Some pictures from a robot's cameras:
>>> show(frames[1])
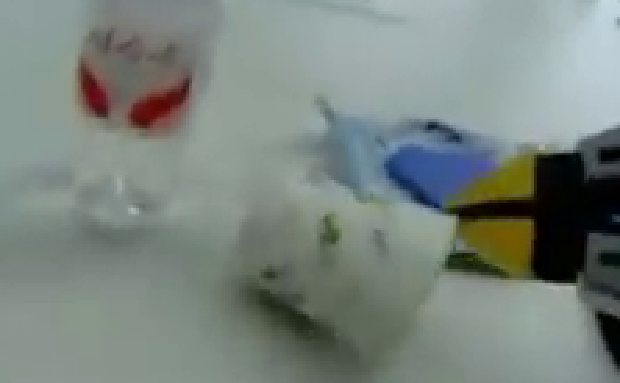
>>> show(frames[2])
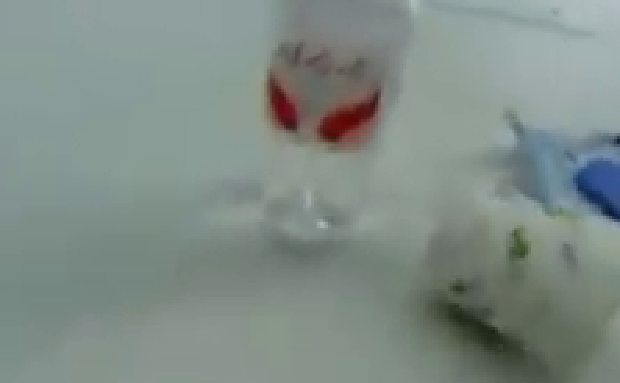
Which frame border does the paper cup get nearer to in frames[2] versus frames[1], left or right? right
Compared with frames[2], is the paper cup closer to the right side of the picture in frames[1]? no
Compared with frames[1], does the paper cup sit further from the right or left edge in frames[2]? left
